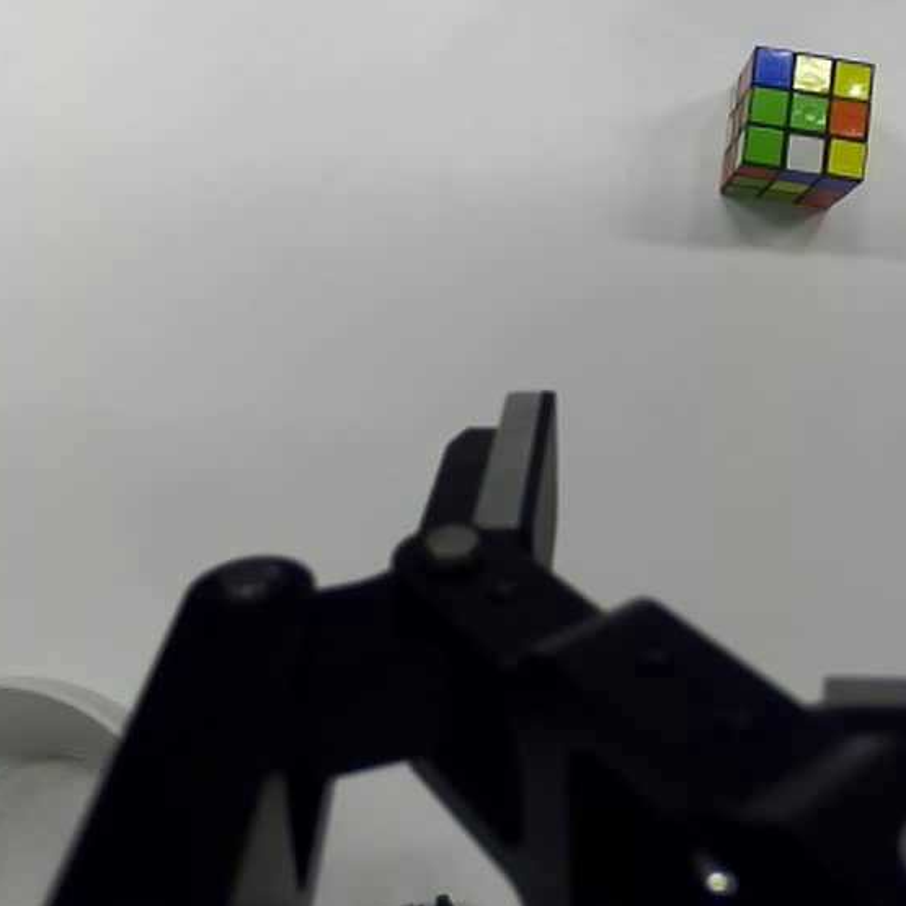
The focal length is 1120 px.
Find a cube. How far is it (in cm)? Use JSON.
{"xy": [805, 93], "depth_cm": 47.6}
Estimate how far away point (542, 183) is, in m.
0.516
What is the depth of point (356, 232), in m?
0.505
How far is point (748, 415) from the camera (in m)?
0.511
